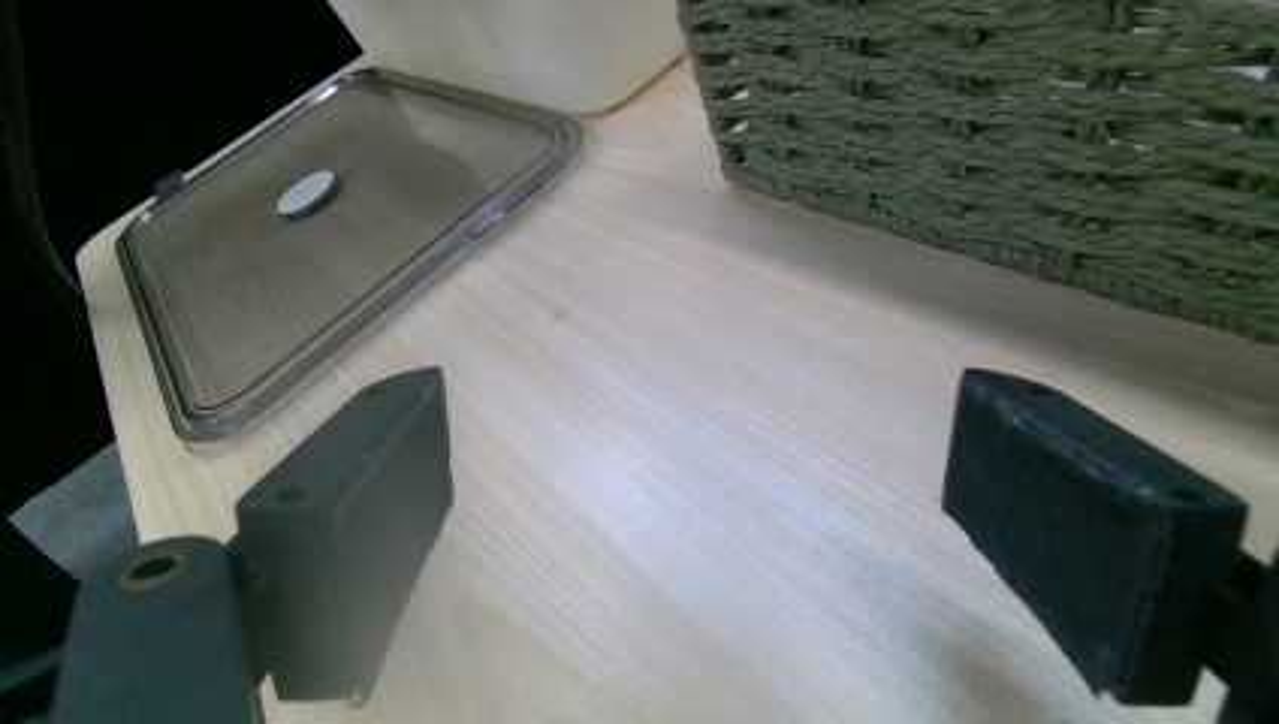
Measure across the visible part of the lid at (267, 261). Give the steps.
Real size ≈ 20.2 cm
Edge pixels: (152, 351), (482, 97)
Size in pixels = √((482 - 152)² + (351 - 97)²) = 416 px
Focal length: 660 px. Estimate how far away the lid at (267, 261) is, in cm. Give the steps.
Depth = focal length × real size / size in pixels = 660 × 20.2 / 416 = 32.0 cm
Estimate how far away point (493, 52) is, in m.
0.314
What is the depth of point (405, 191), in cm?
32.1
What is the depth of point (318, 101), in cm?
46.7
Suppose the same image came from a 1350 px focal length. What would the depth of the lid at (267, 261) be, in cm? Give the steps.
Depth = focal length × real size / size in pixels = 1350 × 20.2 / 416 = 65.6 cm
